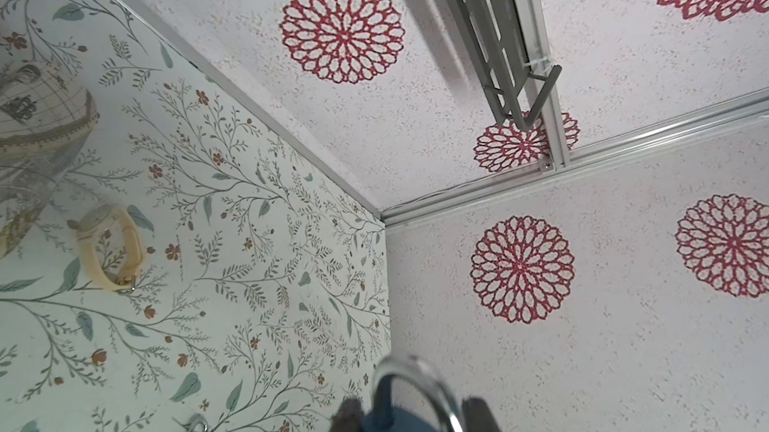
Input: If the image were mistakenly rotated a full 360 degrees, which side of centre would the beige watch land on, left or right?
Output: left
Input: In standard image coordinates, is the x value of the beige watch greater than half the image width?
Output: no
